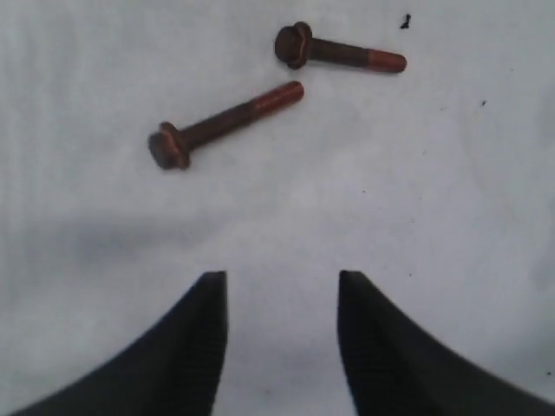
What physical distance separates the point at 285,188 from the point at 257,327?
0.07m

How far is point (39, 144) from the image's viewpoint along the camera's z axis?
0.16 m

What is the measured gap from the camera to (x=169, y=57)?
0.17 m

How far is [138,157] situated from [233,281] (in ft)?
0.22

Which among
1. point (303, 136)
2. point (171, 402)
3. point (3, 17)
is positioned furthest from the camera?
point (303, 136)

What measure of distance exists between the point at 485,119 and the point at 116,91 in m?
0.20

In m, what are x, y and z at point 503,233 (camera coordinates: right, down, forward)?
(0.138, 0.027, 0.265)

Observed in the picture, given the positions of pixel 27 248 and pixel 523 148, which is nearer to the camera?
pixel 27 248

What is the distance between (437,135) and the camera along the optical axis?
237mm

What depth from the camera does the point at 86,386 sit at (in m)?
0.07

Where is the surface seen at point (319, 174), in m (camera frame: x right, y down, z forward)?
(0.020, -0.007, 0.207)

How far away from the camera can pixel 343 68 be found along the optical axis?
8.25 inches

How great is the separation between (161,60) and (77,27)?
0.03 metres

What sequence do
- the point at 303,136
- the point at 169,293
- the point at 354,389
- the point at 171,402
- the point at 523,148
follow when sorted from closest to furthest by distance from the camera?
the point at 171,402 → the point at 354,389 → the point at 169,293 → the point at 303,136 → the point at 523,148

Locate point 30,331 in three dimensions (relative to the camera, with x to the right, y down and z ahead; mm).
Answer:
(-91, 52, 159)

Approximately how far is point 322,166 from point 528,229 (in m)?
0.16

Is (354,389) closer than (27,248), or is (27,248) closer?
(354,389)

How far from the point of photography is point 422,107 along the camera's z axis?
0.23 meters

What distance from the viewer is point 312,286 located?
210mm

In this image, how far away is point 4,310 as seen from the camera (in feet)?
0.51

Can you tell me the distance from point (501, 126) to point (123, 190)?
217 mm

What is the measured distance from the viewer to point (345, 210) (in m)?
0.21

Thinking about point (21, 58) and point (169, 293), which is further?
point (169, 293)
